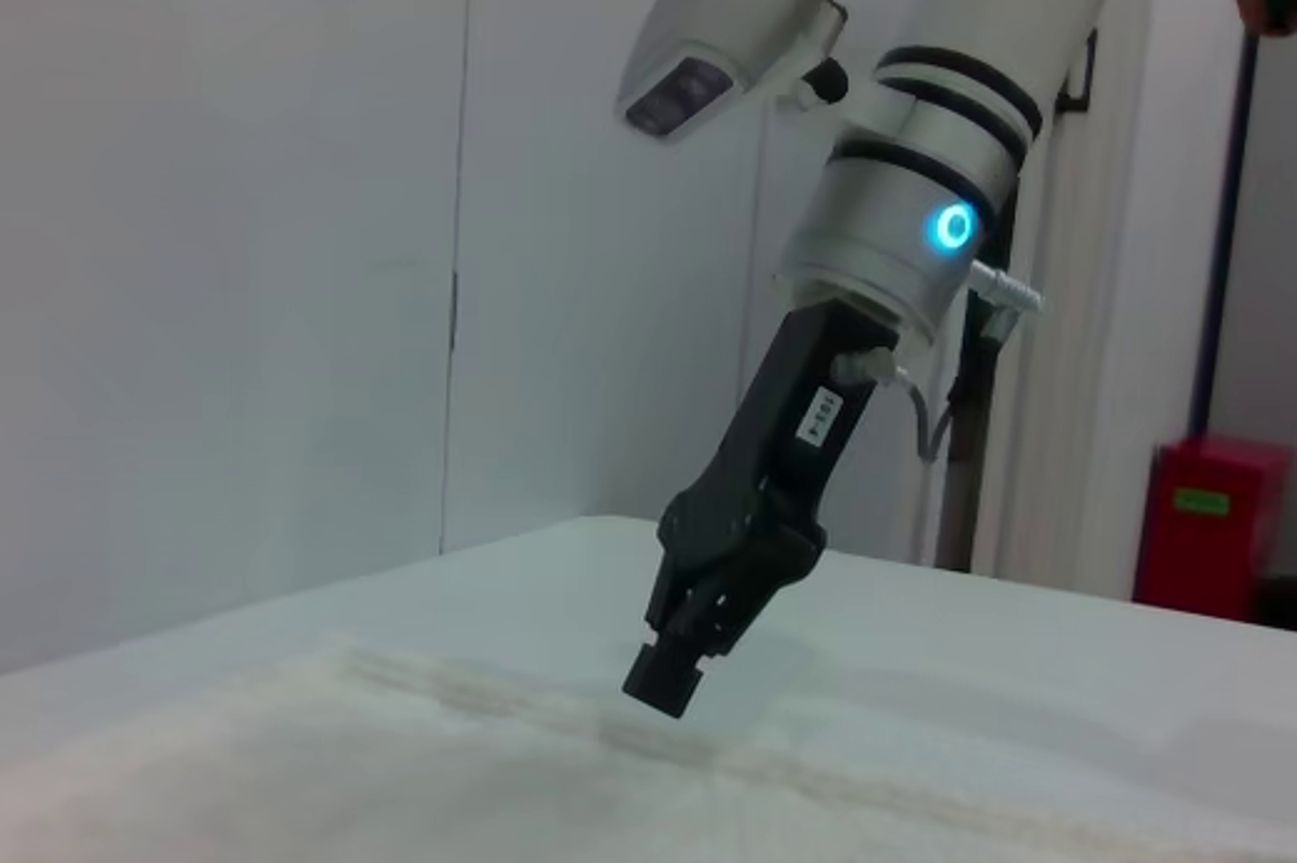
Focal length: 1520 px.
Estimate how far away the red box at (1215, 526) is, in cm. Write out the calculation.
Actual span ≈ 22.1 cm
Opposite edges: (1148, 515), (1274, 536)
Apparent span = √((1274 - 1148)² + (536 - 515)²) = 128 px
Distance from the camera = focal length × actual span / apparent span = 1520 × 22.1 / 128 = 262.4 cm
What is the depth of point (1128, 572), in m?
2.543
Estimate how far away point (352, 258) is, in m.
0.758
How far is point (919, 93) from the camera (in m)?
0.432
